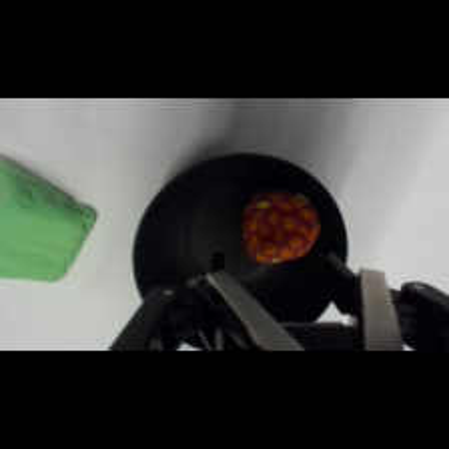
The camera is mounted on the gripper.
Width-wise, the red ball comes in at six centimetres.
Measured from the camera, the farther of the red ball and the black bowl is the black bowl.
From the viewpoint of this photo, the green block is twenty centimetres away.
